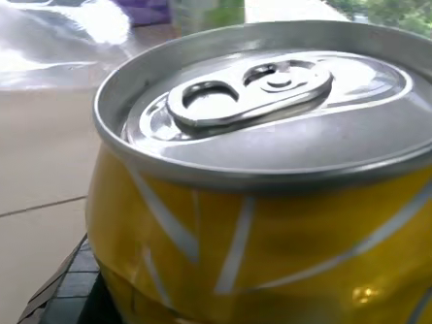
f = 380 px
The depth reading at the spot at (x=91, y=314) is 61 mm.
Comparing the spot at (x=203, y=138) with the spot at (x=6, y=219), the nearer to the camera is the spot at (x=203, y=138).
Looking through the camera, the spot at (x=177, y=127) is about 64 mm away.
